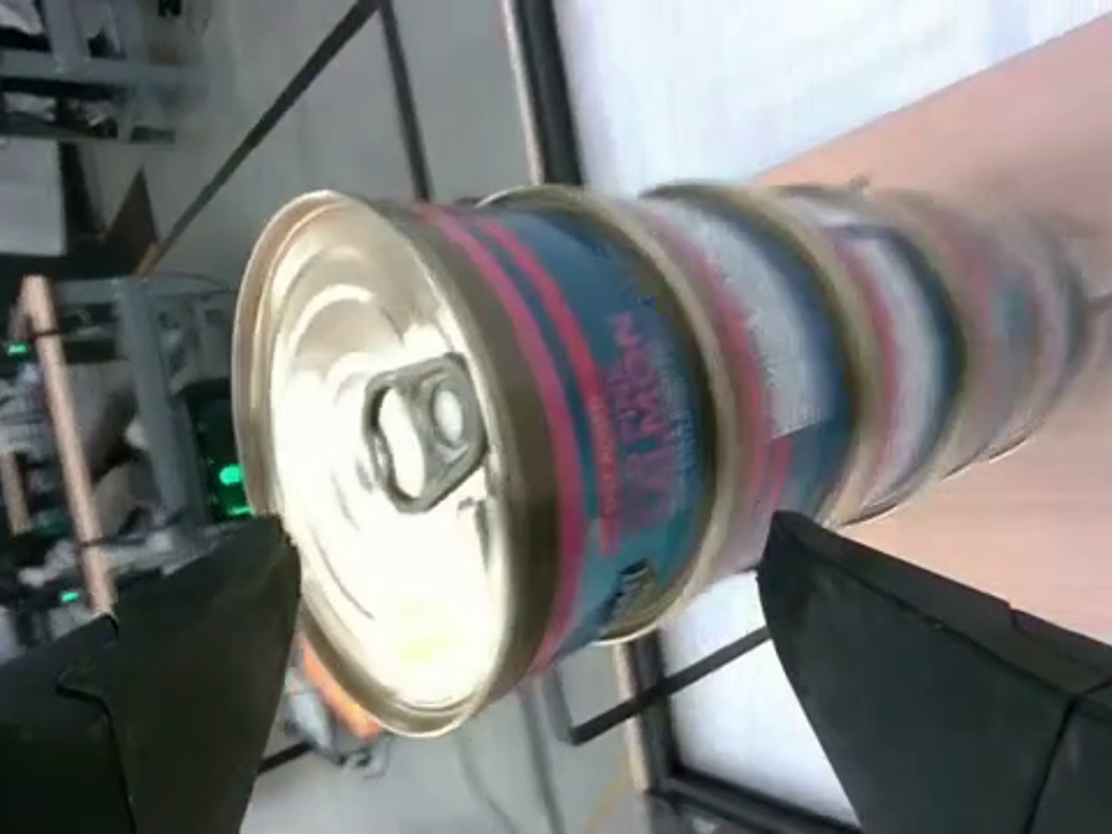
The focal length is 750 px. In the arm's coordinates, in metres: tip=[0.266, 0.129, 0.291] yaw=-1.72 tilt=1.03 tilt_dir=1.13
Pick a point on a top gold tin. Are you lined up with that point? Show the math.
Top gold tin: at (452, 441)
Spot straight below the gripper: (528, 555)
Gap right in the image ≈ 0.003 m
Gap up in the image ≈ 0.019 m
Image right, in the arm's axes = (cos(yaw), sin(yaw)) = (cos(-1.72), sin(-1.72)) = (-0.149, -0.989)
Image up, in the arm's axes = (-sin(yaw), cos(yaw)) = (0.989, -0.149)
Move = gap right × image right + gap up × image up = 0.003 × (-0.149, -0.989) + 0.019 × (0.989, -0.149) = (0.018, -0.006) m
Goal = tip + move = (0.266, 0.129) + (0.018, -0.006) = (0.284, 0.123) m
Distance to move = √(0.018² + (-0.006)²) = 0.019 m
Lined up (within 0.02 m)? 0.019 < 0.02, so yes
